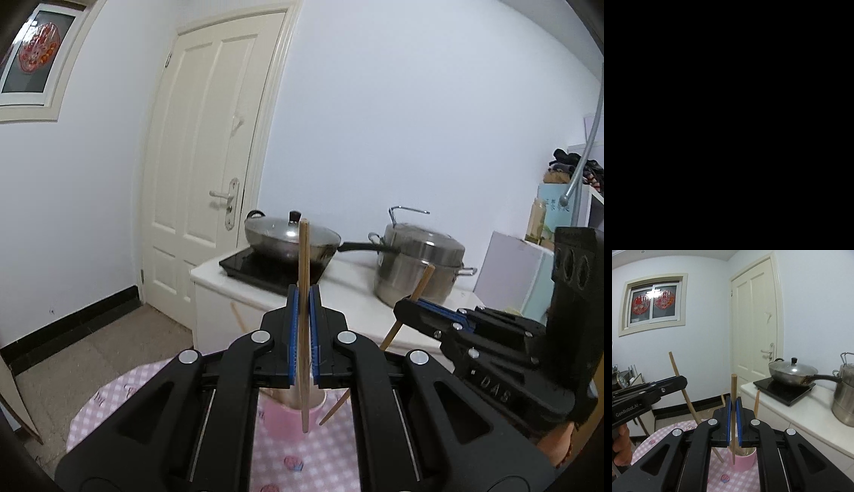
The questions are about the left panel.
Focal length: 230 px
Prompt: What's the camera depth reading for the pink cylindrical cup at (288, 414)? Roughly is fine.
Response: 9 inches.

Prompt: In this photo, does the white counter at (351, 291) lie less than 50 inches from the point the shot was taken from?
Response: Yes.

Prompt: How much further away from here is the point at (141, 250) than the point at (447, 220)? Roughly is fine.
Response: 20 inches.

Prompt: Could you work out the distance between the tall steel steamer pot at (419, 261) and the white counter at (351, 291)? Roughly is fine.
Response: 9 inches.

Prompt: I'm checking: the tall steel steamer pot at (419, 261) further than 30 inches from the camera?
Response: No.

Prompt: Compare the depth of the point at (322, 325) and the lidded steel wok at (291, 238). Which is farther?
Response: The lidded steel wok at (291, 238).

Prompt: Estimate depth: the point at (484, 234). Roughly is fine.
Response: 31 inches.

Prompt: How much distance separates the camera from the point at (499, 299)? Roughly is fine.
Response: 26 inches.

